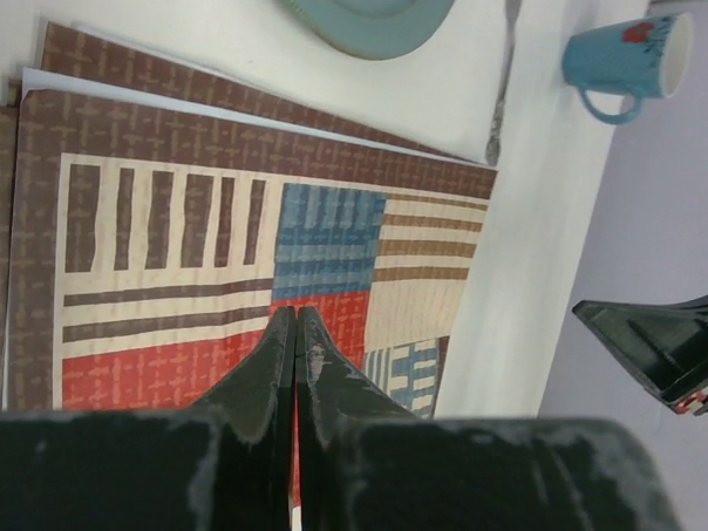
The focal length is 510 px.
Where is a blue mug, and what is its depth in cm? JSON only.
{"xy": [625, 62], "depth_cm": 51.2}
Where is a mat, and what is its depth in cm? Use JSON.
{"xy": [186, 260], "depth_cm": 30.0}
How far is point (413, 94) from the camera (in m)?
0.41
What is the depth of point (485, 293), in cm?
57.1
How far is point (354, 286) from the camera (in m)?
0.41
